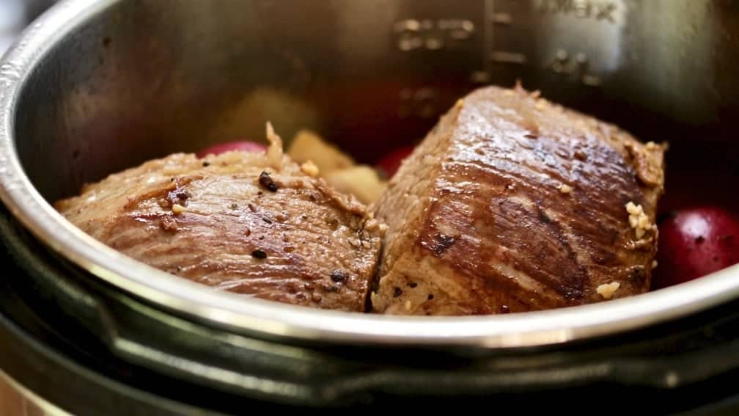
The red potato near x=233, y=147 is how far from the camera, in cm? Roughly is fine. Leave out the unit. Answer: 56
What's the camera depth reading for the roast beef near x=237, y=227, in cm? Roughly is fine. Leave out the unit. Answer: 44
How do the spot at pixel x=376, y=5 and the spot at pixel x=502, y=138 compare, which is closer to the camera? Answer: spot at pixel x=502, y=138
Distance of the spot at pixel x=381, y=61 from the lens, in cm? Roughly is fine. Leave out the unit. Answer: 60
